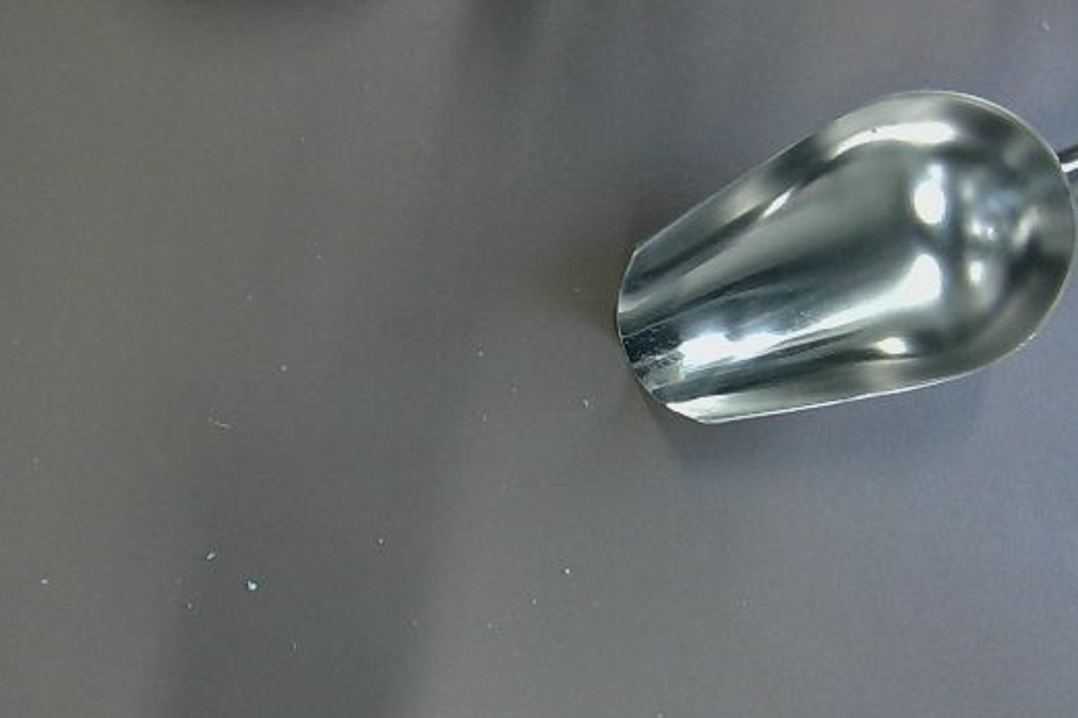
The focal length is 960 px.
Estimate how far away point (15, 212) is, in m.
0.373
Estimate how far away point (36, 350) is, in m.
0.369
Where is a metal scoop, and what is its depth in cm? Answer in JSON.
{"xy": [894, 251], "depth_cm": 31.7}
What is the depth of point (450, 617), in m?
0.354
